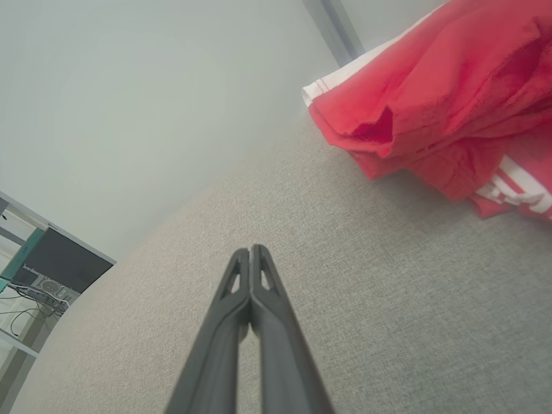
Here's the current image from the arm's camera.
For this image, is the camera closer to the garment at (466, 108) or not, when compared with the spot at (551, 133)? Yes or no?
yes
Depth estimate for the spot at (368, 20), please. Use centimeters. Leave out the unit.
66
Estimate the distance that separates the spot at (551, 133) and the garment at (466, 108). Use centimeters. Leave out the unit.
6
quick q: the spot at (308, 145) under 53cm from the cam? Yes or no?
yes
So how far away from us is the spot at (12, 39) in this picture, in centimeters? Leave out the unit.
58
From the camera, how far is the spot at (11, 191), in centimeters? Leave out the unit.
76
